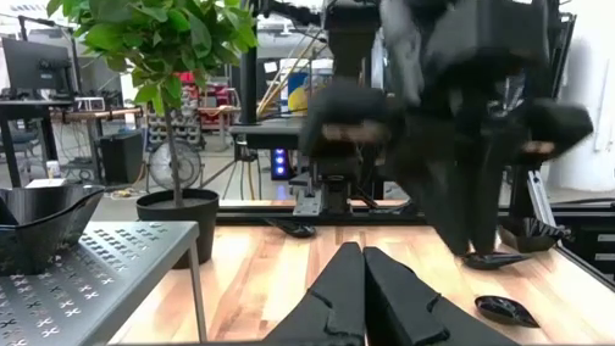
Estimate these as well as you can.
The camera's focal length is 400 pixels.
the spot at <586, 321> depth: 0.435 m
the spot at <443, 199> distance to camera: 0.234 m
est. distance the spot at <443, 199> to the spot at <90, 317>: 0.204 m
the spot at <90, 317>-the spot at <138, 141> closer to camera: the spot at <90, 317>
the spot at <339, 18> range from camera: 0.614 m
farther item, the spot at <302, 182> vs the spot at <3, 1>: the spot at <3, 1>
